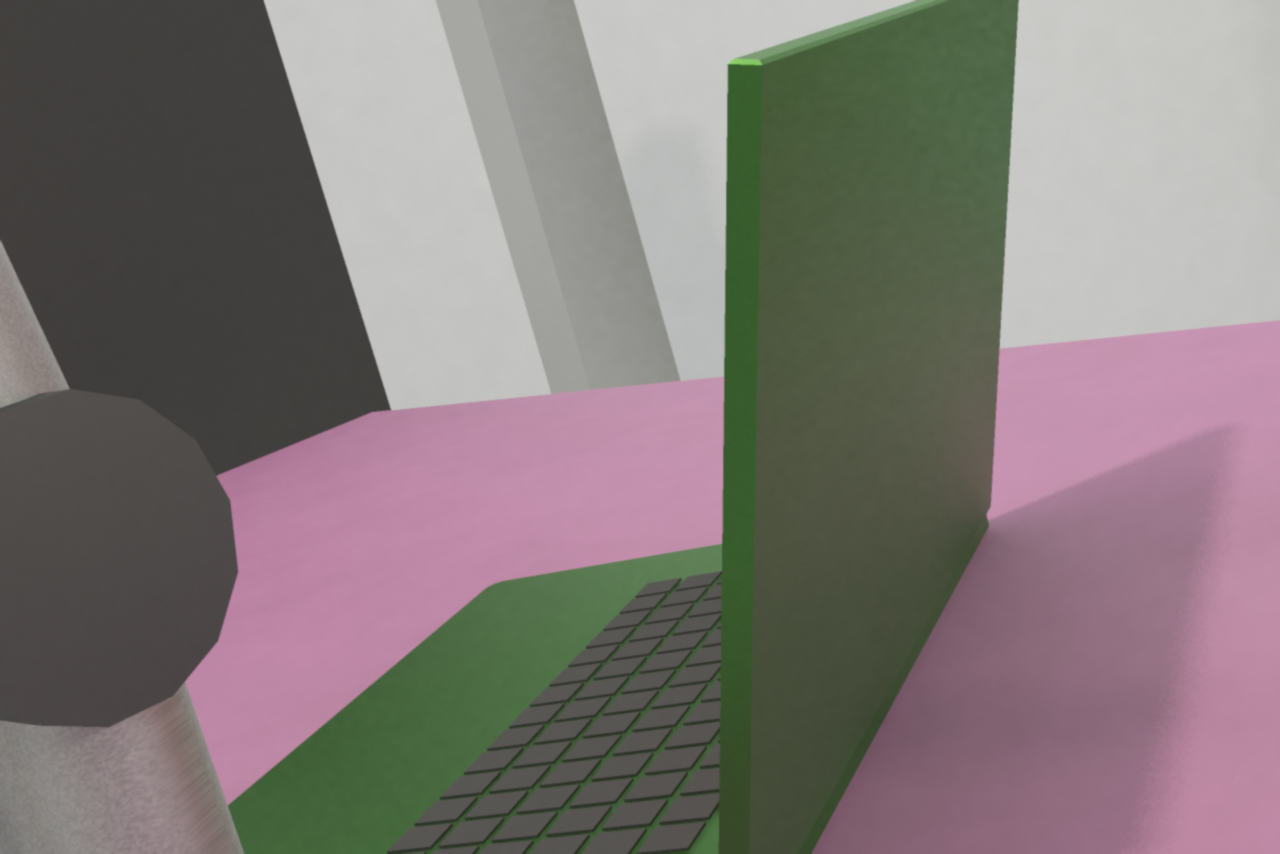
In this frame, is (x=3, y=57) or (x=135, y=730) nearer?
(x=135, y=730)

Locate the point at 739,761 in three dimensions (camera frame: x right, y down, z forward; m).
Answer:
(0.025, 0.083, 0.462)

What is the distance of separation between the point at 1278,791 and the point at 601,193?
6.134 feet

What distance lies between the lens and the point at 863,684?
581 millimetres

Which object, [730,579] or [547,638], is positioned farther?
[547,638]

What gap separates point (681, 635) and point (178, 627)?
340mm

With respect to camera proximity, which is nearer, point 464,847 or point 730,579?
point 730,579

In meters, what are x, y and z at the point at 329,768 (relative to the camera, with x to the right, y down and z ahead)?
(-0.114, 0.126, 0.690)

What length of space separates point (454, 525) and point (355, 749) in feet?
1.312

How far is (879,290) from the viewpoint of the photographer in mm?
548

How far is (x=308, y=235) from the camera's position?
1842 mm

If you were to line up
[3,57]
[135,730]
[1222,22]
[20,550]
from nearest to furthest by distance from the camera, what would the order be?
[20,550]
[135,730]
[3,57]
[1222,22]

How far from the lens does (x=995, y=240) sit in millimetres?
740

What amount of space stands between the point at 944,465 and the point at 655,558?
0.205m

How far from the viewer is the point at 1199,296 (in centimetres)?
328.6

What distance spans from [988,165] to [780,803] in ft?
1.004

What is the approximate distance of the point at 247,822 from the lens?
0.657 metres

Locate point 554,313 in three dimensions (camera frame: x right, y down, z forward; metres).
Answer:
(-0.104, -0.138, 2.280)

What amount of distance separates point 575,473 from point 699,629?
429mm

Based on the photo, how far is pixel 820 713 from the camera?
52.9cm

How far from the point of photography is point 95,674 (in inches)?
15.48

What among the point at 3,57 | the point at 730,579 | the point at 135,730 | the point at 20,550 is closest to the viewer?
the point at 20,550

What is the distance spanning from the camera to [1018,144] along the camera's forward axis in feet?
10.810
